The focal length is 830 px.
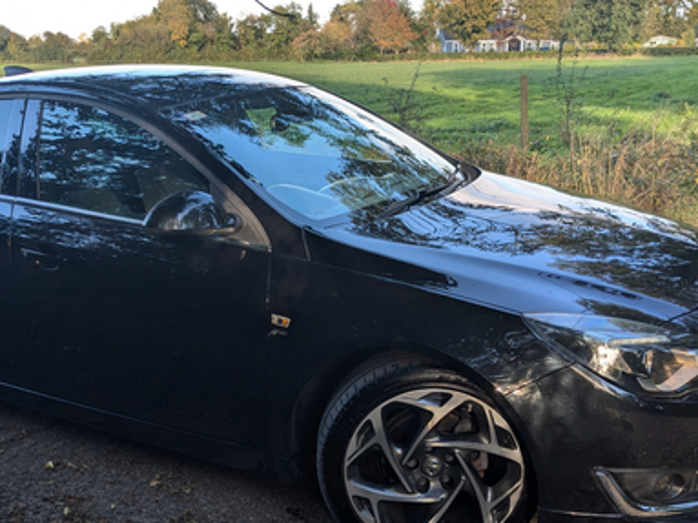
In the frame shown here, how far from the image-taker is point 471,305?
2.71 meters

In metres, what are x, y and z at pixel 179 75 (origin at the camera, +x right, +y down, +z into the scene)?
(-0.82, -0.90, 3.98)

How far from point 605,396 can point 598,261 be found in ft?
1.91

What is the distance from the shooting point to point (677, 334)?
264 centimetres

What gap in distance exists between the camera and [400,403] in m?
2.82

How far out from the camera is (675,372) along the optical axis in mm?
2608

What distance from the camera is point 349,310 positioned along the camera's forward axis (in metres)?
2.87

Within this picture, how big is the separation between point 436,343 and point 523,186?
1.64m

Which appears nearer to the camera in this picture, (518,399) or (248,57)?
(518,399)

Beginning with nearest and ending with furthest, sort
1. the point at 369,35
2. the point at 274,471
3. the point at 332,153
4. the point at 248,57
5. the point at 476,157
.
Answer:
the point at 274,471, the point at 332,153, the point at 476,157, the point at 248,57, the point at 369,35

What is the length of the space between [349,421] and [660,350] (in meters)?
1.02

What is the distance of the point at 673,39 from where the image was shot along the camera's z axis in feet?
166

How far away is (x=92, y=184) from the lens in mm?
3401

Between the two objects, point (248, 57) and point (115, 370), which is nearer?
point (115, 370)

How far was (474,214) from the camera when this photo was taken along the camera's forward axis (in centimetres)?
342

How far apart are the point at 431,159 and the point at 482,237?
1.23m

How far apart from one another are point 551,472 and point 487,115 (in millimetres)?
26375

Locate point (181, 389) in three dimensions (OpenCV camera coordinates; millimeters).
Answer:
(-662, 504, 3234)

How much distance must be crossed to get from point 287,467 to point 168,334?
27.1 inches

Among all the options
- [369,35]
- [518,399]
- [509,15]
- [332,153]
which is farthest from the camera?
[509,15]

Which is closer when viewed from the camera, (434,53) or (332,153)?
(332,153)

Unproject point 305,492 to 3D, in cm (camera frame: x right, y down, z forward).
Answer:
(-19, 97, 348)

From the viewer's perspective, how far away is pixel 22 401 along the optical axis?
12.2 feet
